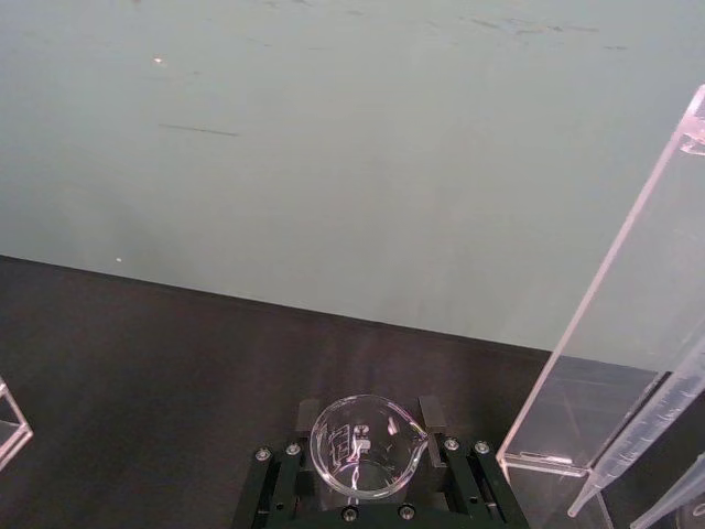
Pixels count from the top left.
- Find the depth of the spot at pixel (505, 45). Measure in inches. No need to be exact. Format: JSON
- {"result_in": 20}
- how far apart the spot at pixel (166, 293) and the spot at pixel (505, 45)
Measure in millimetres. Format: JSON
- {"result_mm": 460}
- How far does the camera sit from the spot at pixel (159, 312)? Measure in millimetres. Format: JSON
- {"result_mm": 285}
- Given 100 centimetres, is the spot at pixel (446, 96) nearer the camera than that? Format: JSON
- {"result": true}
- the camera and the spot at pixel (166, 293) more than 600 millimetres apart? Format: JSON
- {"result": false}
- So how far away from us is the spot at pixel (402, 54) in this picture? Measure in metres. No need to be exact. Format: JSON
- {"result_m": 0.52}
